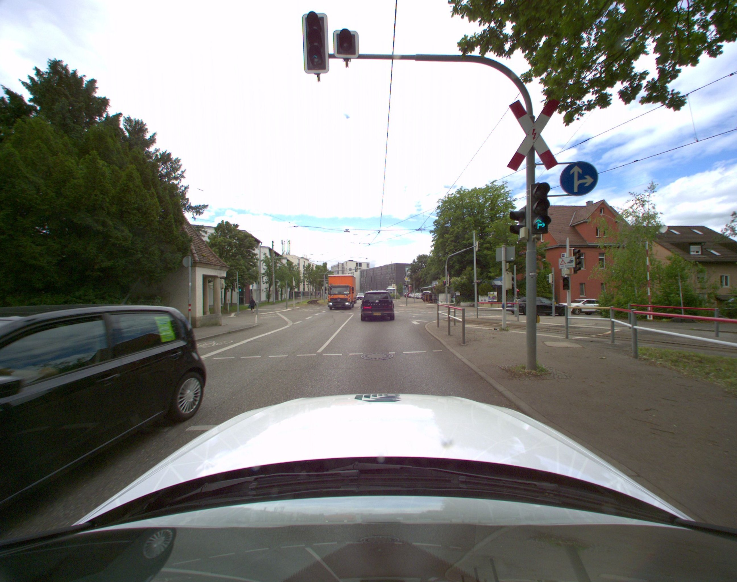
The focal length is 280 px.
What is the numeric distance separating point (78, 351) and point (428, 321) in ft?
42.5

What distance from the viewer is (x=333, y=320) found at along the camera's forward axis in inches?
652

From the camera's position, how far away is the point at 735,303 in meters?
13.6

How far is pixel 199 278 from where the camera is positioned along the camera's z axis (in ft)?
43.8

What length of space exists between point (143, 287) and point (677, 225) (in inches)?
2326

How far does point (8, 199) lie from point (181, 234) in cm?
459

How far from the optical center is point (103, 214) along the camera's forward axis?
8634mm

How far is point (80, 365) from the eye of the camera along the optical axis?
2.24m

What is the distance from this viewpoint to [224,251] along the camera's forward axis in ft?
97.3

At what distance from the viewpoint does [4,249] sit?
9316 mm

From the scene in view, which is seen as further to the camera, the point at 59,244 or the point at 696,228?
the point at 696,228

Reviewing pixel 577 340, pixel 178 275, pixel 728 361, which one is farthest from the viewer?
pixel 178 275

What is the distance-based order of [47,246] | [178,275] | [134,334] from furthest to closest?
1. [178,275]
2. [47,246]
3. [134,334]

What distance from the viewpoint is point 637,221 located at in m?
16.4

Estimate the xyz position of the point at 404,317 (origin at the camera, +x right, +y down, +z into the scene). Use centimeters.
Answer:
(187, 173, 1689)

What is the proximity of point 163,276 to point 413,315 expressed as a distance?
45.9 ft

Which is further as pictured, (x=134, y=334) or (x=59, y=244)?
(x=59, y=244)

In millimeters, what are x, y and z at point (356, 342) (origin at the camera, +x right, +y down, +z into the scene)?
(-520, 1618, 8566)

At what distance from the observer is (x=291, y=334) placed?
35.7 feet

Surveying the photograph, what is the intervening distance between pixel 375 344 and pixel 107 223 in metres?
10.0

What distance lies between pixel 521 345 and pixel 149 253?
12.8 m

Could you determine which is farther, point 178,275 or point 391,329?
point 178,275

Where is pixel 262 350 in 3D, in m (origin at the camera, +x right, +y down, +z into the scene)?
(-3.09, 1.68, 7.64)
